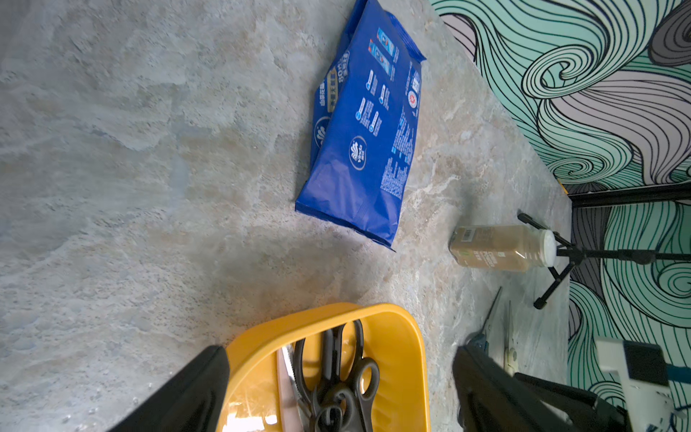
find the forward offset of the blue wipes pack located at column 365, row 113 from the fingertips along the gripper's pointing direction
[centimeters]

That'd be 16.9 centimeters.

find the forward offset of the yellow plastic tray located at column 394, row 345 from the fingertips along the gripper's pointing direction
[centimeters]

That'd be 8.1 centimeters.

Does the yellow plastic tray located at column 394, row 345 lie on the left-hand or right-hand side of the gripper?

Right, I think.

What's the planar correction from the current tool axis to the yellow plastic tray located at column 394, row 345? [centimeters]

Shift 4.7 centimeters right and 10.0 centimeters down.

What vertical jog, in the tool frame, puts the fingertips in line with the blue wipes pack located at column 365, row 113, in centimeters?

Move 7.0 centimeters up.

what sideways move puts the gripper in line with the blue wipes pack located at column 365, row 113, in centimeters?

From here, 2.2 centimeters right.

